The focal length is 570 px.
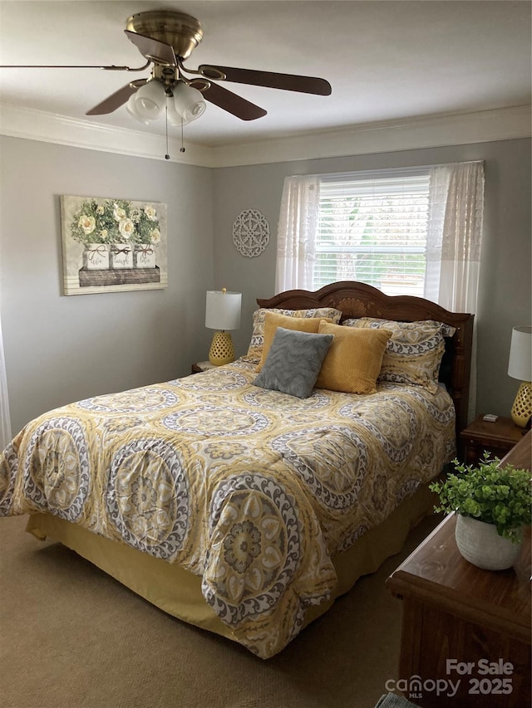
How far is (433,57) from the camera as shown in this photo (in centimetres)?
258

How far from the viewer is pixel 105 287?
425 centimetres

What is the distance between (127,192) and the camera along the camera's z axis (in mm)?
4363

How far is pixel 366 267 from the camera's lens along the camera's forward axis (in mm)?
4273

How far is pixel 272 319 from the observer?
3.92 meters

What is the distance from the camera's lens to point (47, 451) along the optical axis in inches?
109

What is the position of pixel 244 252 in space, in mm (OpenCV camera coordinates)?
(-184, -880, 4934)

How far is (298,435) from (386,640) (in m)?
0.92

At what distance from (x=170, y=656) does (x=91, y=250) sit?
285 cm

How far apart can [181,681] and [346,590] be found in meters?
0.83

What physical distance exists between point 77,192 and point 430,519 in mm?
3207

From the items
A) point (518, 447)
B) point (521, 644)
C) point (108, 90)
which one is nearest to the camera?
point (521, 644)

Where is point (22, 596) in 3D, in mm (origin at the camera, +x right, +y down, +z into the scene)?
(-1117, 1115, 2611)

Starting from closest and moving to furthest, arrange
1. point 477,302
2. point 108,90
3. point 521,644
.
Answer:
point 521,644
point 108,90
point 477,302

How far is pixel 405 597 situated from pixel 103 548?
5.71 ft

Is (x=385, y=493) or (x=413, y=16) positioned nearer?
(x=413, y=16)

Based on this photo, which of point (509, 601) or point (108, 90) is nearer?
point (509, 601)

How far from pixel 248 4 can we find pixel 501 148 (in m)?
2.22

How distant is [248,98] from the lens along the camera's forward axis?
331cm

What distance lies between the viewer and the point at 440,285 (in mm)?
3871

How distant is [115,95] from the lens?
95.0 inches

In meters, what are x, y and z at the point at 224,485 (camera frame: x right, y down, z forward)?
(-0.16, 0.50, 2.17)

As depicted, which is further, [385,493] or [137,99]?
[385,493]
